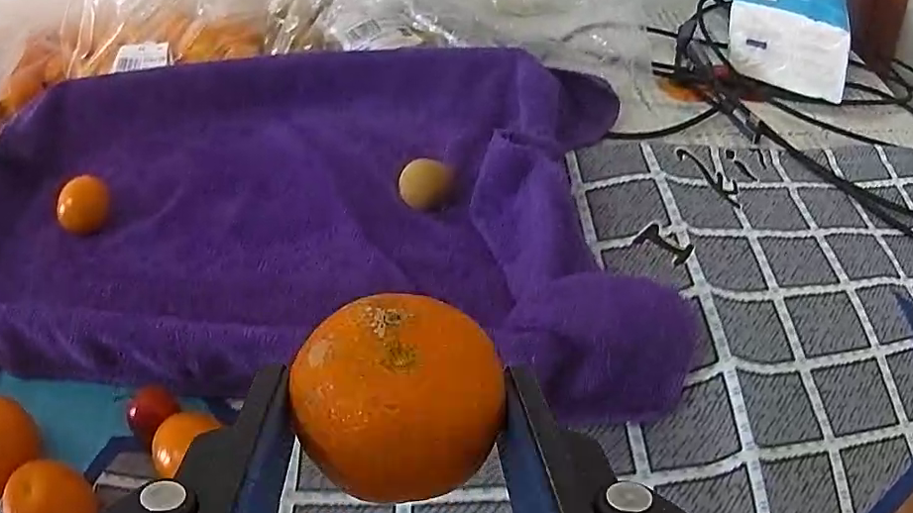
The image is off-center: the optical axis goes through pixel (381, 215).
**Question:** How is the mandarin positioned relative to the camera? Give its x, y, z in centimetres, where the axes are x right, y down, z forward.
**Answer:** [0.1, 3.0, 9.8]

